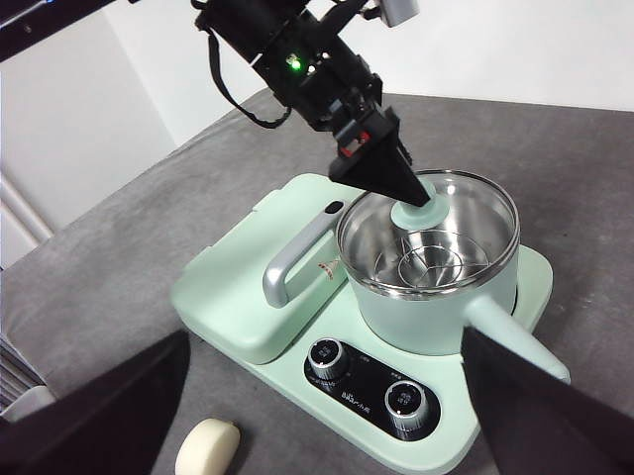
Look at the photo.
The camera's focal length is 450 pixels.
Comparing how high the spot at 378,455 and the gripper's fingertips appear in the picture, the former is lower.
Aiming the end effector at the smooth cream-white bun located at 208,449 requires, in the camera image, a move down.
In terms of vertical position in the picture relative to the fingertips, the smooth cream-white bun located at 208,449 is further down.
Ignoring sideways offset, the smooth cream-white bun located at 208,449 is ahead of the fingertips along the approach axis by 8.0 in.
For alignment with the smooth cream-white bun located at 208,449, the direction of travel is left.
